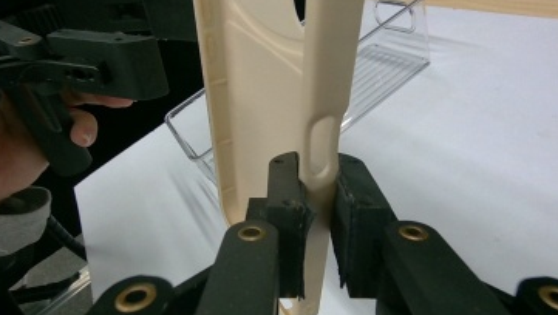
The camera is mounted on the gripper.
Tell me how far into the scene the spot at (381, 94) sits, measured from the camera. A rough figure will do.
About 0.34 meters.

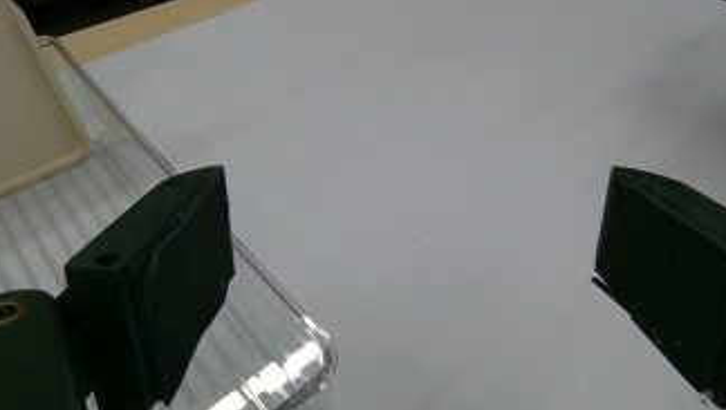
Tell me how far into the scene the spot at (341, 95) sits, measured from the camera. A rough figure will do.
About 0.36 meters.

